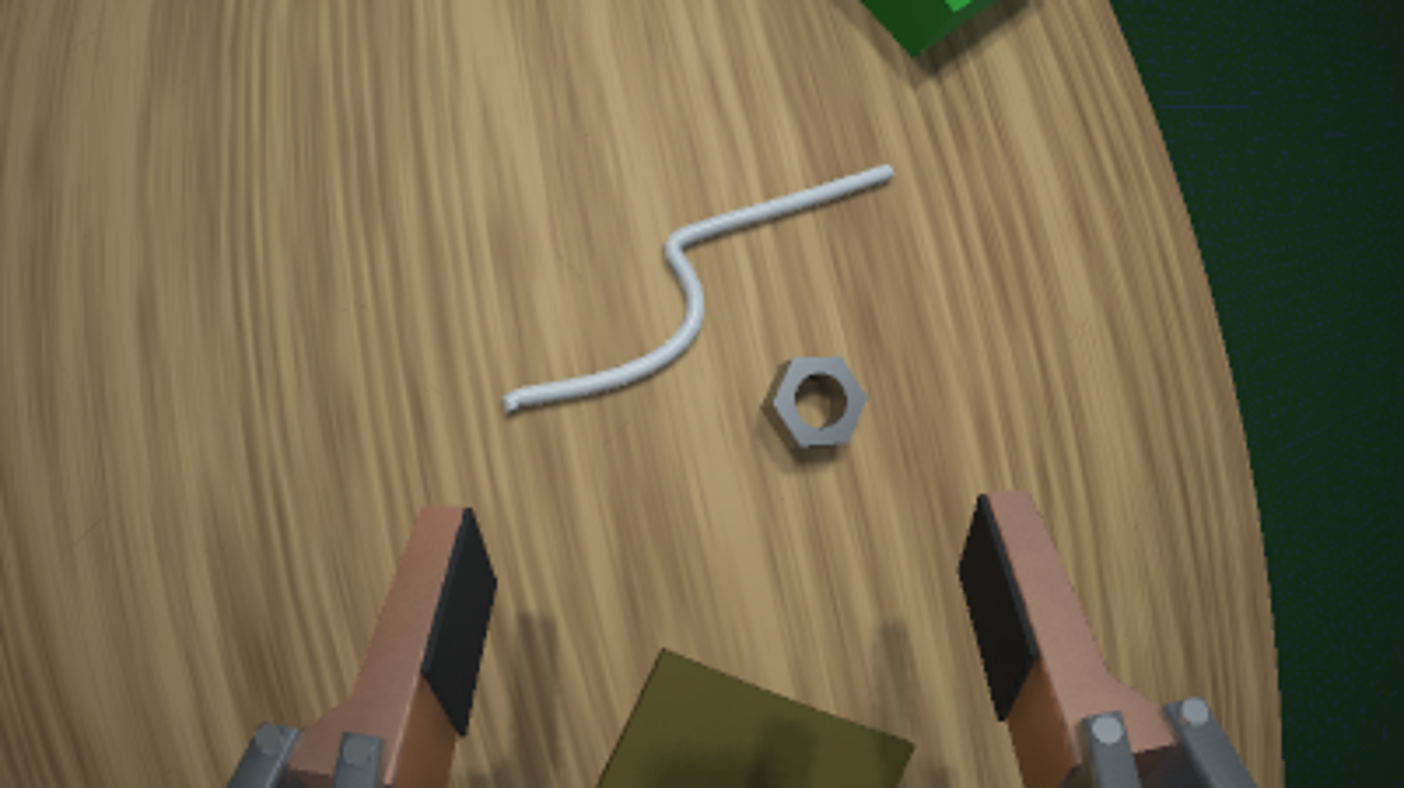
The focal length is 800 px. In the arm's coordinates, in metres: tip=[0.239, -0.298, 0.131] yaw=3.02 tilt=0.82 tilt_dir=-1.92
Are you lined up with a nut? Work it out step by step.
Nut: at (838, 401)
Where the gripper would land if lowered vertically: (656, 526)
Offset right in the image ≈ 0.055 m
Offset up in the image ≈ 0.036 m
Image right, in the arm's axes = (cos(yaw), sin(yaw)) = (cos(3.02), sin(3.02)) = (-0.993, 0.121)
Image up, in the arm's axes = (-sin(yaw), cos(yaw)) = (-0.121, -0.993)
Move = offset right * image right + offset up * image up = 0.055 * (-0.993, 0.121) + 0.036 * (-0.121, -0.993) = (-0.059, -0.029) m
Goal = tip + move = (0.239, -0.298) + (-0.059, -0.029) = (0.180, -0.327) m
Length of the move = sqrt((-0.059)^2 + (-0.029)^2) = 0.066 m
Lined up (within 0.02 m)? 0.066 >= 0.02, so no
